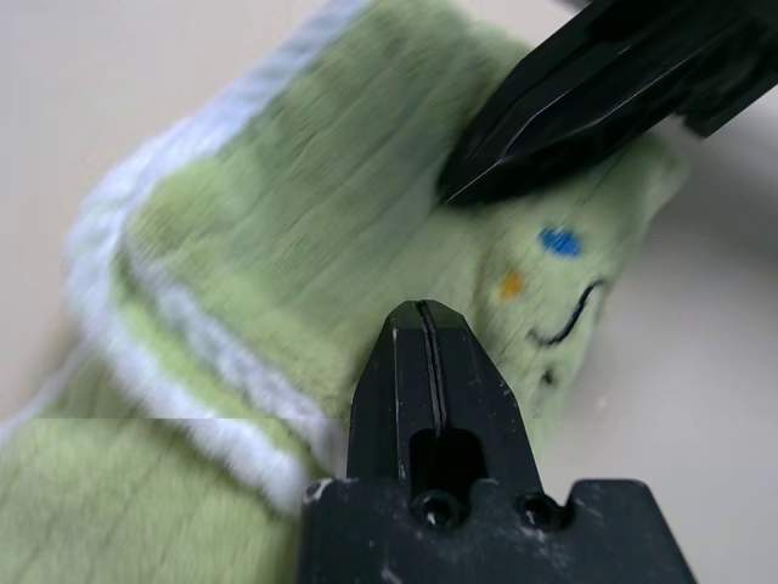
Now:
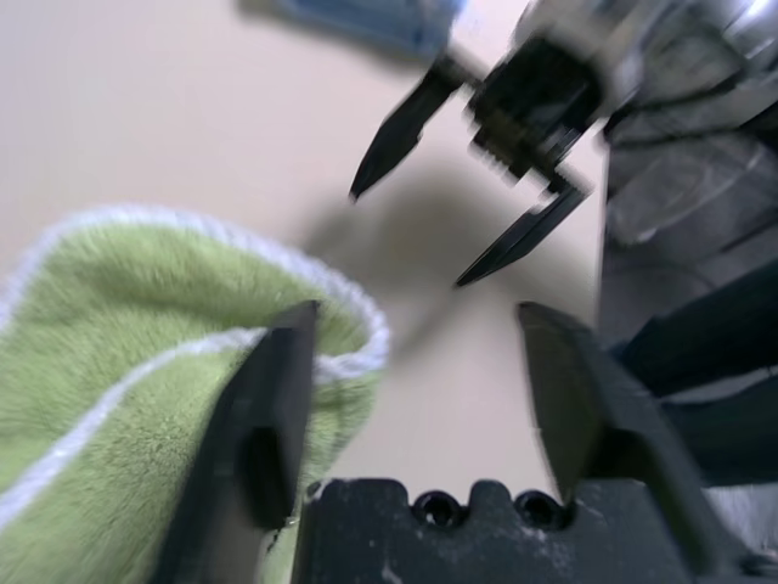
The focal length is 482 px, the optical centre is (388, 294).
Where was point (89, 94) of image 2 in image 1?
out of view
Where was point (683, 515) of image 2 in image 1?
on the gripper
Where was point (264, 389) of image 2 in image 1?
on the gripper
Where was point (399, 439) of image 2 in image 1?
[672, 350]
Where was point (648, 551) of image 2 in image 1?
on the gripper
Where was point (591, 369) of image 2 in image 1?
on the gripper
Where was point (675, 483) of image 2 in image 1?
on the gripper
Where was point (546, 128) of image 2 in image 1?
moved
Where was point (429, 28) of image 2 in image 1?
out of view
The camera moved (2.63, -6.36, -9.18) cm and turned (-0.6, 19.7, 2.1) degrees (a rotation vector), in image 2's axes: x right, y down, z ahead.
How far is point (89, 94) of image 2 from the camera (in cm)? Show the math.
Same point in image 1: out of view, so can't triangulate
Estimated depth ≈ 27.4 cm
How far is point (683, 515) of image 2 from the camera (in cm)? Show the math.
Same point in image 1: it moves with the camera, so can't triangulate
Estimated depth ≈ 6.3 cm
